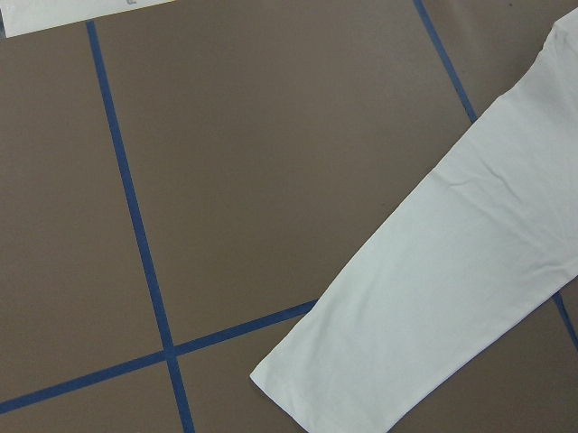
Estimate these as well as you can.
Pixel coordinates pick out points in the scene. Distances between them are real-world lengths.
Give an estimate of the distance between point [253, 318] and point [116, 173]. No need to be exact. Tell me briefly. Between point [253, 318] and point [116, 173], the distance is 21cm.
How far from the camera would you say point [448, 363] is? No need to be exact. Tell me briefly. Point [448, 363] appears at a camera distance of 42cm.
how far is it point [353, 336] to point [386, 87]
No need to be exact. Tell me briefly. distance from point [353, 336] to point [386, 87] is roughly 29cm
How far off is point [436, 166] from point [131, 419]? No need to be exact. Use a full sentence. The vector from point [131, 419] to point [436, 166] has a length of 41cm.
whether point [353, 336] is farther from the viewer than point [386, 87] No
How far is point [116, 173] from me, looking through this camera? No need to be exact. Tell me briefly. Looking through the camera, point [116, 173] is about 45cm away.
Compare the depth of point [131, 419] and point [436, 166]; which is closer to the camera? Tell me briefly. Depth-wise, of point [131, 419] and point [436, 166], the nearer is point [131, 419].
